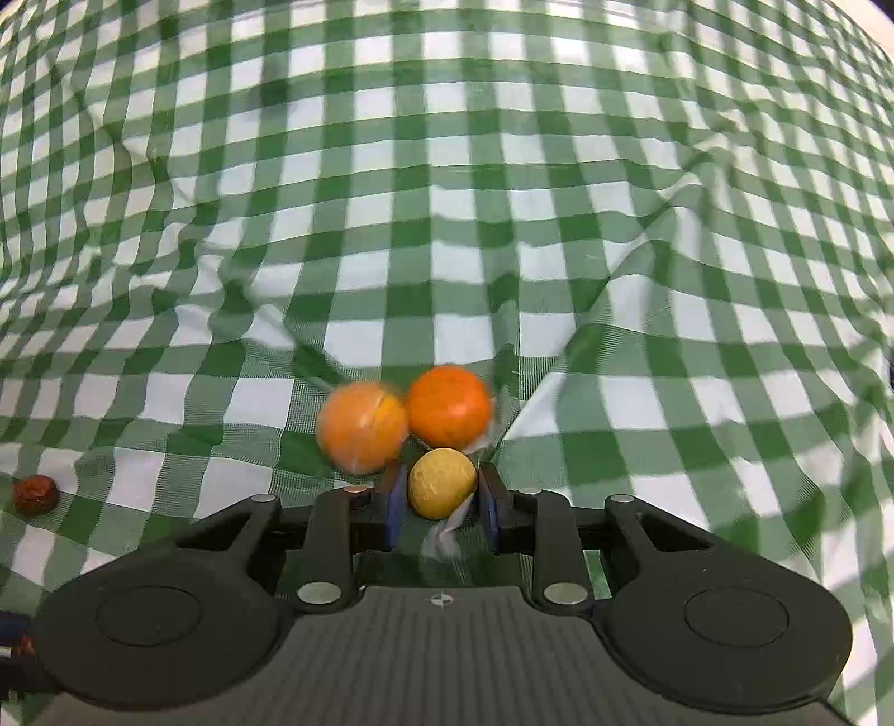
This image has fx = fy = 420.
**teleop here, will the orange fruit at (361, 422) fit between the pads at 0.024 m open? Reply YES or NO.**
NO

